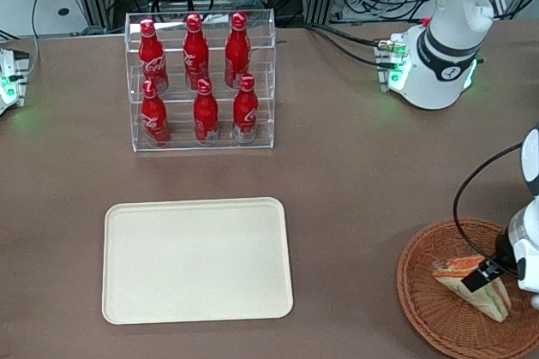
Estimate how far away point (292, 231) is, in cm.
116.0
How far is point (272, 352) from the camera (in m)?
1.070
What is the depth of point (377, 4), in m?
2.218
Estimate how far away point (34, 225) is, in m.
1.197
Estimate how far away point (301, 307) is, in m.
1.100
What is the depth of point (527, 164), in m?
0.722
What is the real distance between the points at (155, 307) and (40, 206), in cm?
34.3
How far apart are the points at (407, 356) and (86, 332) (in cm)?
61.1
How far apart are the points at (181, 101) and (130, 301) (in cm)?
48.4
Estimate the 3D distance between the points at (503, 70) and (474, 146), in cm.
22.3
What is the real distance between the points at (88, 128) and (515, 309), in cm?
95.7
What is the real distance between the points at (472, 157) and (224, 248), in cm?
57.3
